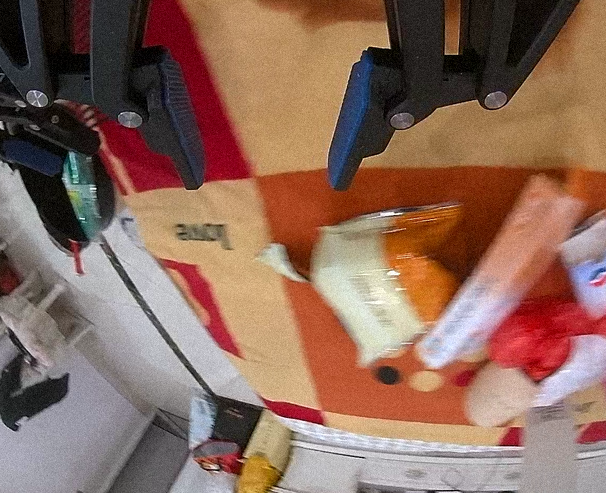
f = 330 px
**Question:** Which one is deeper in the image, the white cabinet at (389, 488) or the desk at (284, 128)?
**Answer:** The white cabinet is more distant.

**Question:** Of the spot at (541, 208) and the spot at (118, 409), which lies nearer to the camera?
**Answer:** The spot at (541, 208).

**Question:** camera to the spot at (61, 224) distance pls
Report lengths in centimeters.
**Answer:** Maybe 39.2 cm.

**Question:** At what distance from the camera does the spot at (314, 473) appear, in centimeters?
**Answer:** It's roughly 140.7 cm from the lens.

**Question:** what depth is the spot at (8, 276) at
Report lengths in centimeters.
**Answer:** About 201.7 cm from the camera.

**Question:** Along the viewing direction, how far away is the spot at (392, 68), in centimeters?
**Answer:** I'd estimate 6.7 cm.

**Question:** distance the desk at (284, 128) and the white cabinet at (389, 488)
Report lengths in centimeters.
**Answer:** 175.0 cm or so.

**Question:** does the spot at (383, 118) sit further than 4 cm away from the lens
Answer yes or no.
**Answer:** Yes.

